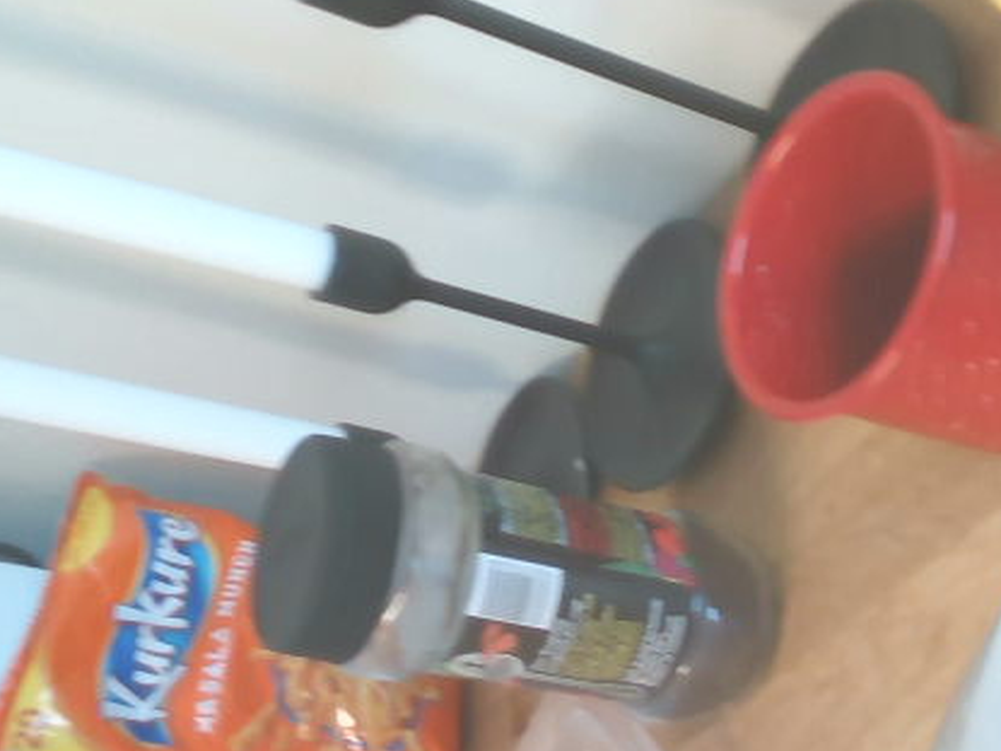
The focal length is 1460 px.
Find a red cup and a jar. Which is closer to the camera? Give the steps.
Red cup: at (932, 274), depth ≈ 31.5 cm
Jar: at (522, 590), depth ≈ 41.1 cm
Compare the depths: 31.5 < 41.1
Closer to the camera: red cup
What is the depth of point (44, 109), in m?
0.515
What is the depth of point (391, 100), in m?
0.520
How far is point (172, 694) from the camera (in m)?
0.612
